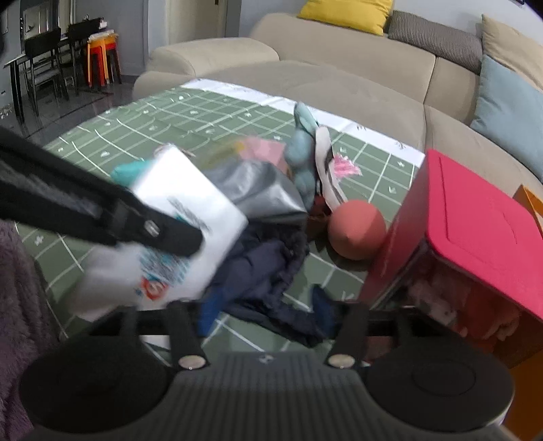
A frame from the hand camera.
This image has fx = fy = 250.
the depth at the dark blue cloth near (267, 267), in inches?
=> I'd estimate 6.8 inches.
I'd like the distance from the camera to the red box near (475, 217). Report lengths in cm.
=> Around 10.2 centimeters.
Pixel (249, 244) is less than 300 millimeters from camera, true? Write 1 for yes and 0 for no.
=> 1
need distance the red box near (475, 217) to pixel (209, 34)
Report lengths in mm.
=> Looks like 3032 millimeters.
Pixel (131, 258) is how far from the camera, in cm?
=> Its depth is about 12.4 centimeters.
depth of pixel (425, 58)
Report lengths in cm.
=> That's 77.7 centimeters.
